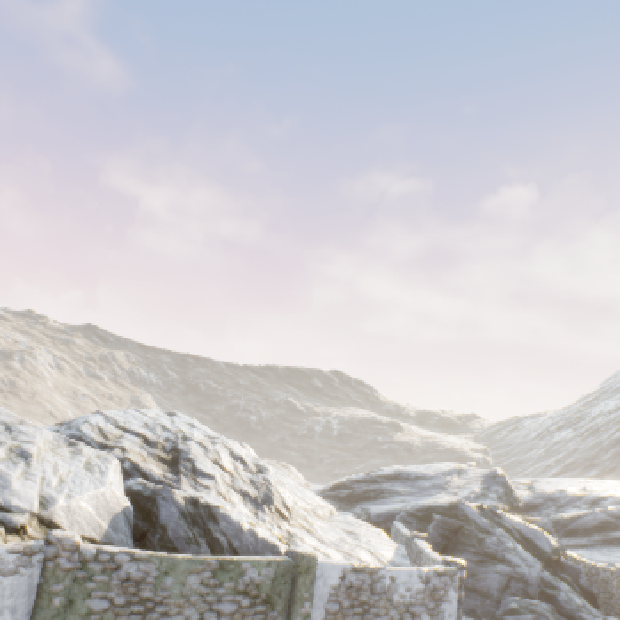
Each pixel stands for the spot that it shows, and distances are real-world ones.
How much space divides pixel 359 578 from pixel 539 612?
12.3 meters

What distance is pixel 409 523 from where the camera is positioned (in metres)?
29.7

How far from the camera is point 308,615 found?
14.6 metres

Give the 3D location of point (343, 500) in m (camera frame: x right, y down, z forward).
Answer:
(2.06, 12.79, 37.45)

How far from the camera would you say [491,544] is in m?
26.5

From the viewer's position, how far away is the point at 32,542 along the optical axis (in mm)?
11404

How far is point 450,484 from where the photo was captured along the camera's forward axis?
35212 millimetres

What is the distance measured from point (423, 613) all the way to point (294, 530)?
22.0 ft

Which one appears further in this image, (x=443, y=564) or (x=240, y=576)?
(x=443, y=564)

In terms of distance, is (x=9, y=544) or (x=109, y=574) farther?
(x=109, y=574)

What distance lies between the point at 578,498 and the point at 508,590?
1478 centimetres

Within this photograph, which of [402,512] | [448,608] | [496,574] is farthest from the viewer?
[402,512]

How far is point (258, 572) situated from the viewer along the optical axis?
46.2ft

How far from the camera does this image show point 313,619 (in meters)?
14.8

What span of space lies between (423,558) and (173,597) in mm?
11806

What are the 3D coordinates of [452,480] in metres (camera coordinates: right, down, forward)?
(8.64, 10.84, 35.99)

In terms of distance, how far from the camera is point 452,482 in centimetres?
3558

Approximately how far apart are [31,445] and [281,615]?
27.2ft

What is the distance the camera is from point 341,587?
50.7ft

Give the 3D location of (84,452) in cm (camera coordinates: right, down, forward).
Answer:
(-709, 453, 1695)

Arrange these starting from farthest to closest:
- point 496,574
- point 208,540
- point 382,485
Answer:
point 382,485 > point 496,574 > point 208,540

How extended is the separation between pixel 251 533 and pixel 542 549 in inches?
666
